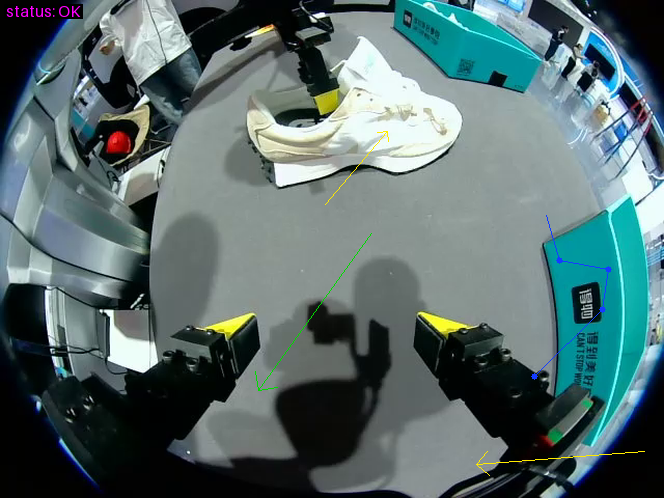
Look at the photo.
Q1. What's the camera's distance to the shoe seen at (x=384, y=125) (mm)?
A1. That's 216mm.

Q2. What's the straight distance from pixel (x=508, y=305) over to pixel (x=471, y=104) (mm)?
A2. My estimate is 377mm.

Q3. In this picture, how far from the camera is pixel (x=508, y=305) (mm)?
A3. It's about 213mm away.

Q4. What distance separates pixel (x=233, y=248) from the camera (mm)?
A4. Depth: 257mm.

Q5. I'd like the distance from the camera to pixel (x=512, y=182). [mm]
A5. About 265mm from the camera.

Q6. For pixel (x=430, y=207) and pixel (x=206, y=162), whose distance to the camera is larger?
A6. Pixel (x=206, y=162) is the farther one.

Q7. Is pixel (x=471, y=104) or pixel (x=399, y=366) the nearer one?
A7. It looks like pixel (x=399, y=366) is nearer.

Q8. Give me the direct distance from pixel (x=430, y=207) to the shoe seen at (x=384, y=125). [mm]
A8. It comes to 117mm.

